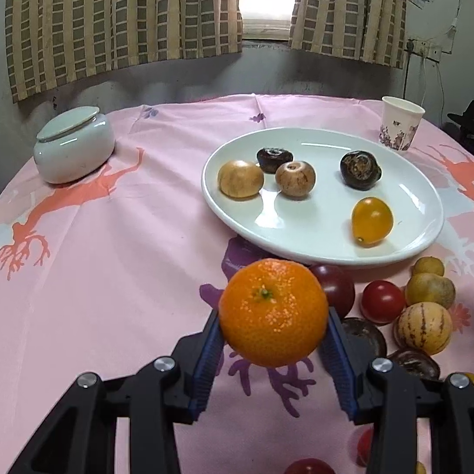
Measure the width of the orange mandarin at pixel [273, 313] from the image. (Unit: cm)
Just about 4.3 cm.
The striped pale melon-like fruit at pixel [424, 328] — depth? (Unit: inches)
The striped pale melon-like fruit at pixel [424, 328] sits about 5.7 in away.
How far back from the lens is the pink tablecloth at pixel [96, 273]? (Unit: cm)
It's about 19.6 cm away.
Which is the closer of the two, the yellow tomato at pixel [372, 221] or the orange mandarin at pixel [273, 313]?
Closer: the orange mandarin
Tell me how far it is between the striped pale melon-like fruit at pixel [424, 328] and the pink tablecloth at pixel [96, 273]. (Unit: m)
It comes to 0.254 m.
